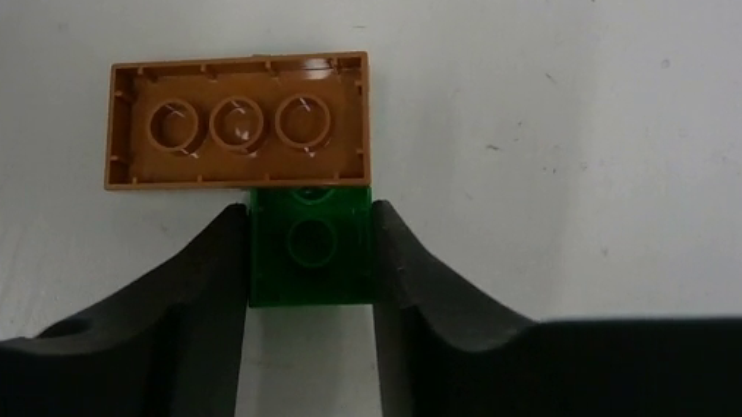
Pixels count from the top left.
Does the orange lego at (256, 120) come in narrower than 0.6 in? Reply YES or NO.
NO.
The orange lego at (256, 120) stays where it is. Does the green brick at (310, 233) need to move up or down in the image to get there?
Up.
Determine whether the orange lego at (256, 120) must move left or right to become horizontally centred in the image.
Right.
